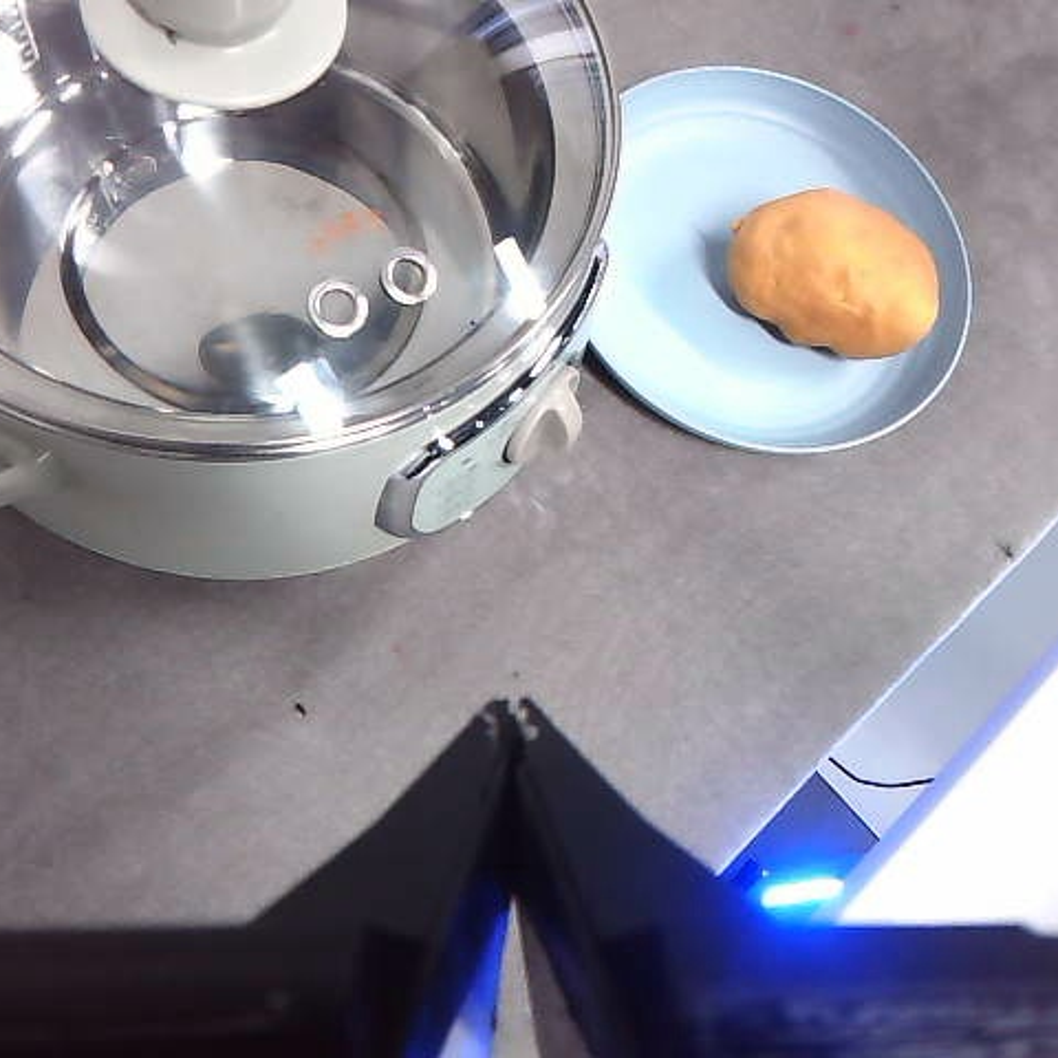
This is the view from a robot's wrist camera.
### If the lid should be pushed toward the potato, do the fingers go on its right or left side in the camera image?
left

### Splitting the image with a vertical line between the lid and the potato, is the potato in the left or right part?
right

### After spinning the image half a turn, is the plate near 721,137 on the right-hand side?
no

